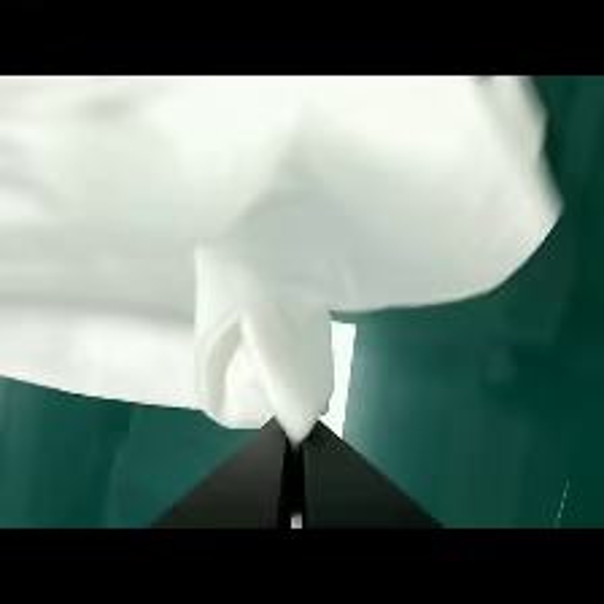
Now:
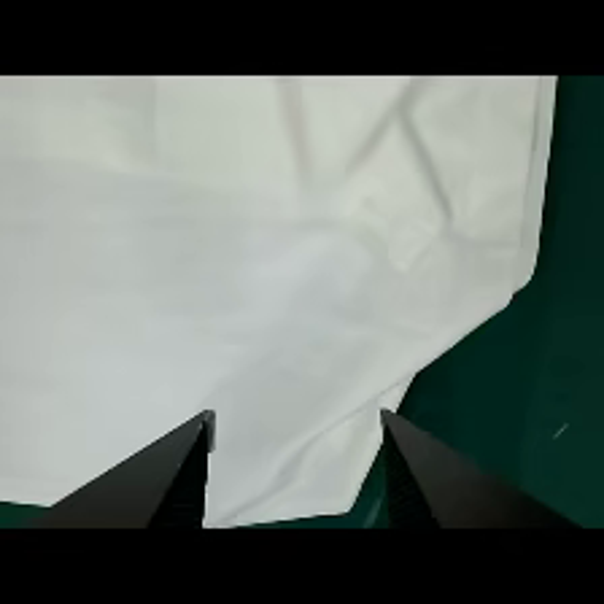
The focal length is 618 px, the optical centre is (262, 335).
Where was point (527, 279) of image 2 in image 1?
out of view
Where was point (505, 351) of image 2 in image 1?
out of view
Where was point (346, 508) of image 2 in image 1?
out of view
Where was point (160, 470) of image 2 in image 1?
on the gripper
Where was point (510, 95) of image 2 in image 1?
out of view
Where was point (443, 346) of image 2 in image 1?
out of view
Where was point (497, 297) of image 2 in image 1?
out of view
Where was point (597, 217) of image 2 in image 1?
out of view
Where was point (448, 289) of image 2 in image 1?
out of view
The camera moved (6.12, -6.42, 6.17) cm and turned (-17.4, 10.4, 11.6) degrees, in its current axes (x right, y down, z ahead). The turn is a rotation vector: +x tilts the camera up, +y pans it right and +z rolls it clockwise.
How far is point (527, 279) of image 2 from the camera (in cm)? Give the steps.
In image 1: out of view, so can't triangulate
Estimated depth ~ 25.7 cm
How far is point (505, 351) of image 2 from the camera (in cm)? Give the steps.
In image 1: out of view, so can't triangulate
Estimated depth ~ 27.3 cm
